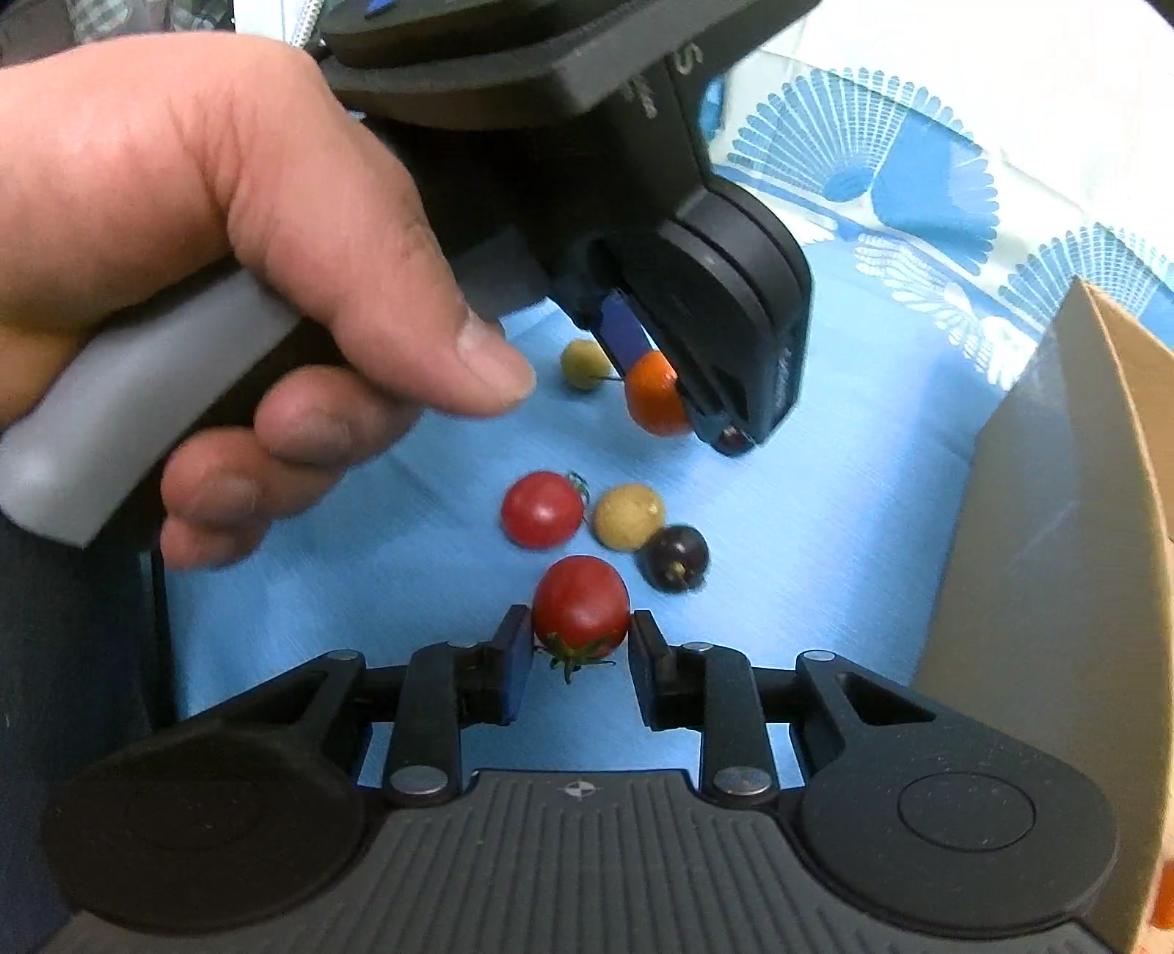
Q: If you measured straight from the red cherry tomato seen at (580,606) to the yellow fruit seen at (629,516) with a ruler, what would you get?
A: 0.076m.
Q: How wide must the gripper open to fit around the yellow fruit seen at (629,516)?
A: 0.030m.
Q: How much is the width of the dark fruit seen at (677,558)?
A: 0.026m.
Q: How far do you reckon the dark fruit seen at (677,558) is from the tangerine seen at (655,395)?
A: 0.064m.
